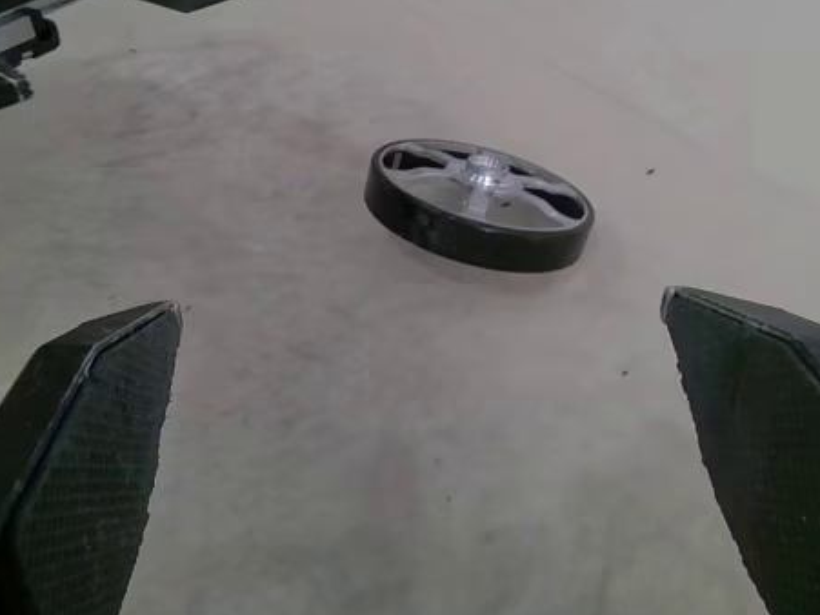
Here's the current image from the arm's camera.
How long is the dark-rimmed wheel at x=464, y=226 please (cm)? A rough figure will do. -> 8 cm.
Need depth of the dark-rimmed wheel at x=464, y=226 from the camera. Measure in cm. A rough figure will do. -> 23 cm.
